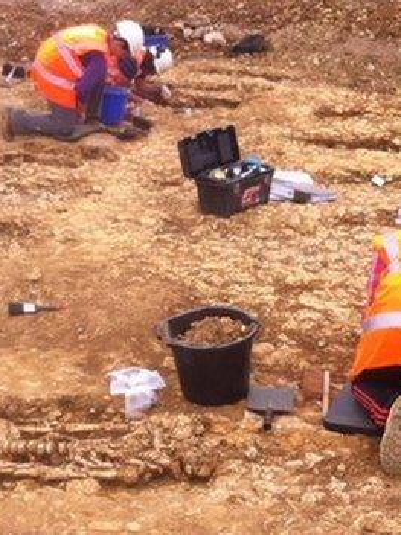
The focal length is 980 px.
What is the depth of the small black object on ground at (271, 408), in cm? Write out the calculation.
Edge pixels: (246, 406), (294, 406)
Real size ≈ 22.9 cm
Size in pixels = 294 - 246 = 48 px
Depth = focal length · real size / size in pixels = 980 · 22.9 / 48 = 467.5 cm
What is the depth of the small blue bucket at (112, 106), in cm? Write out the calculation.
Edge pixels: (113, 86), (113, 126)
Real size ≈ 38.5 cm
Size in pixels = 126 - 86 = 40 px
Depth = focal length · real size / size in pixels = 980 · 38.5 / 40 = 943.2 cm
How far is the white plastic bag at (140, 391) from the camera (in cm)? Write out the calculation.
Edge pixels: (108, 385), (166, 385)
Real size ≈ 28.3 cm
Size in pixels = 166 - 108 = 58 px
Depth = focal length · real size / size in pixels = 980 · 28.3 / 58 = 478.2 cm
